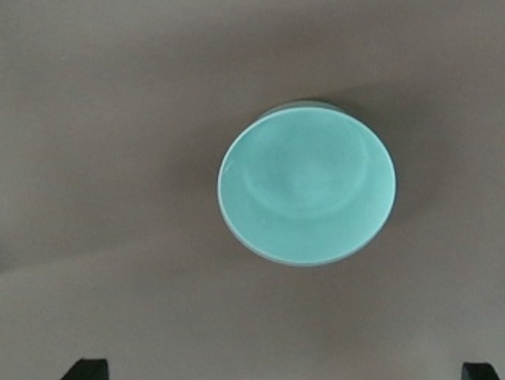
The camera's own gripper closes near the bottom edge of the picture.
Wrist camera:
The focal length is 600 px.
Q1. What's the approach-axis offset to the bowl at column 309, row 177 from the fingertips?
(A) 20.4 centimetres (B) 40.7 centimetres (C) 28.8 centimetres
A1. C

